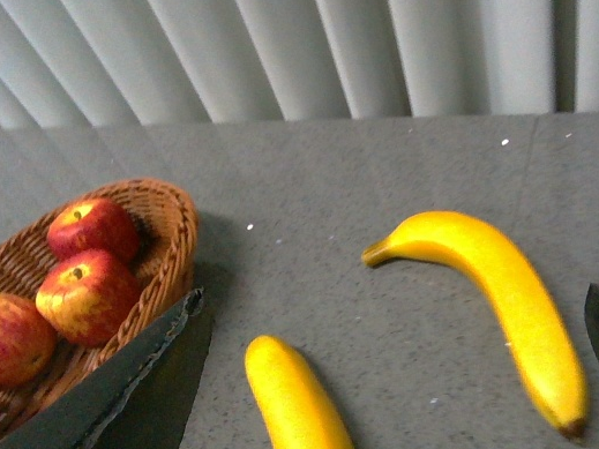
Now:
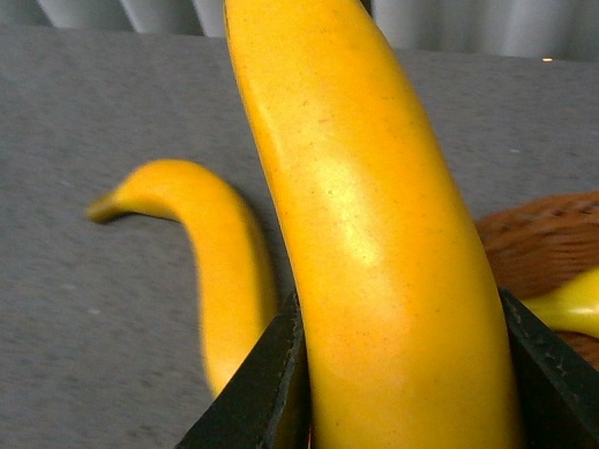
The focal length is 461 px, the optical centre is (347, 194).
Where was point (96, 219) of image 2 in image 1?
[370, 263]
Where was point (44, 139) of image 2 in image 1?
[303, 204]
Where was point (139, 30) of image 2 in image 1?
[355, 116]
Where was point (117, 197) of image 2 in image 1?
[388, 244]
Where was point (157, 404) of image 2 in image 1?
[466, 413]
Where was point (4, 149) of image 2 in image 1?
[273, 213]
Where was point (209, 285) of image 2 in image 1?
[506, 308]
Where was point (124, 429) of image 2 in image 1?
[442, 433]
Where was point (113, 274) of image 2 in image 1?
[394, 307]
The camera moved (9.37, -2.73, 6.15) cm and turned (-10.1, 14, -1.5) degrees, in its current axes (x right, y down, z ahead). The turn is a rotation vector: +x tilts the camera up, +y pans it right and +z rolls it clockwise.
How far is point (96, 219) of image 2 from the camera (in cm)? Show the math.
Same point in image 1: (370, 263)
Lens distortion: small
Without the rotation = (370, 263) rotated by (10.1, -14, 1.5) degrees = (255, 180)
Disparity in x = 255 - 96 = 159 px
Pixels from centre = 255 - 347 = -92 px
Depth = (focal length * move right - pixels from centre * move ahead) / disparity = (461 * 9.37 - (-92) * 6.15) / 159 = (4319.57 - (-565.8)) / 159 = 4885.37 / 159 = 30.7 cm
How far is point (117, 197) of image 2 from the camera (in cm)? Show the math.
Same point in image 1: (388, 244)
Lens distortion: small
Without the rotation = (388, 244) rotated by (10.1, -14, 1.5) degrees = (274, 162)
Disparity in x = 274 - 117 = 157 px
Pixels from centre = 274 - 347 = -73 px
Depth = (focal length * move right - pixels from centre * move ahead) / disparity = (461 * 9.37 - (-73) * 6.15) / 157 = (4319.57 - (-448.95)) / 157 = 4768.52 / 157 = 30.4 cm
